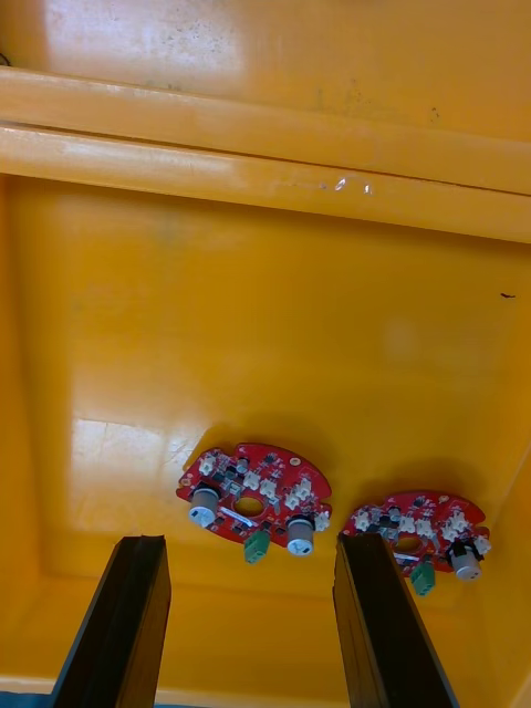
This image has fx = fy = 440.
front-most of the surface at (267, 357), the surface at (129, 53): the surface at (129, 53)
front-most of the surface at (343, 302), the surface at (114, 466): the surface at (343, 302)
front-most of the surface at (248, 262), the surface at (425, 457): the surface at (248, 262)
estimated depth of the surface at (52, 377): 24.8 cm
